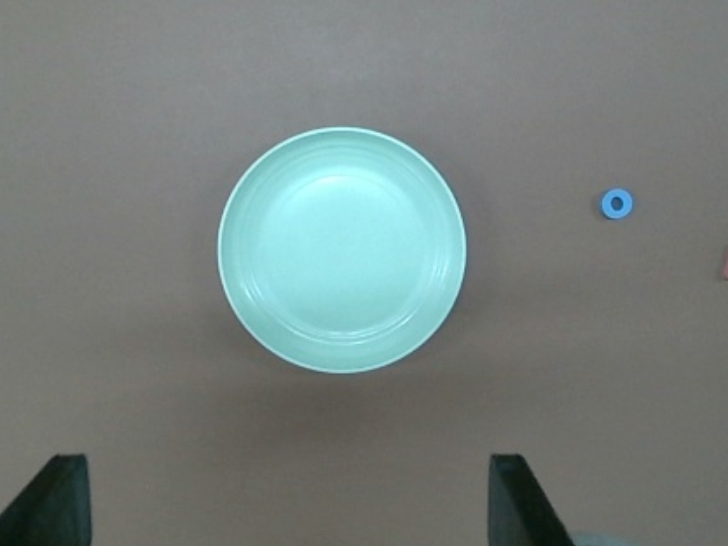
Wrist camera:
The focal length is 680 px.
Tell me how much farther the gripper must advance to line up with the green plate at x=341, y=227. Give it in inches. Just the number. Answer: 15.6
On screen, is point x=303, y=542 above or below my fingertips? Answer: below
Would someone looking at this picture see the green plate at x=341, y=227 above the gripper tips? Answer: yes
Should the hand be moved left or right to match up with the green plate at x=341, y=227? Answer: right
